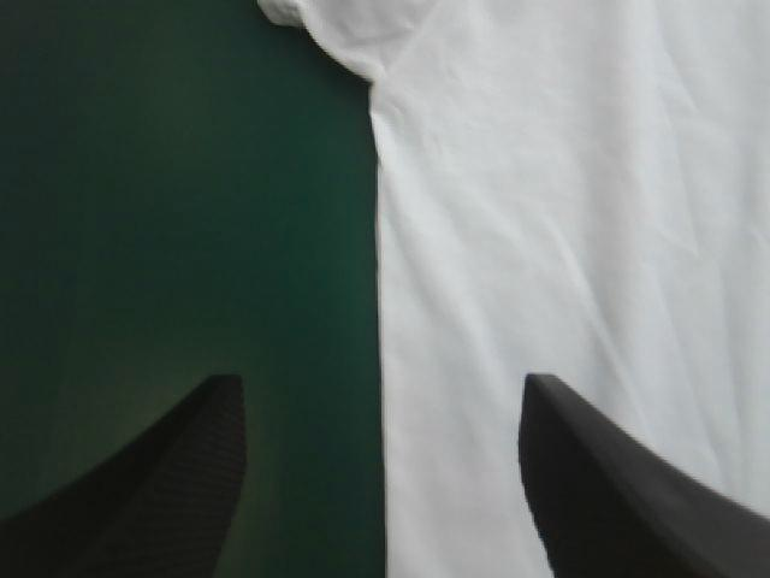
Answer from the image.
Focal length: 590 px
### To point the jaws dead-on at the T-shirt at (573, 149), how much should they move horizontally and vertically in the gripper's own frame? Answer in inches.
Right by 3.1 inches / up by 1.1 inches

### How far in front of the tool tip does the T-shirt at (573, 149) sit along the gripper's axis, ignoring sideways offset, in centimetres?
14.1 centimetres

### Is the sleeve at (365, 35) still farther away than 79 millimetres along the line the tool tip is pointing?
Yes

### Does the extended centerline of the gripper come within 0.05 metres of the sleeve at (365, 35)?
No

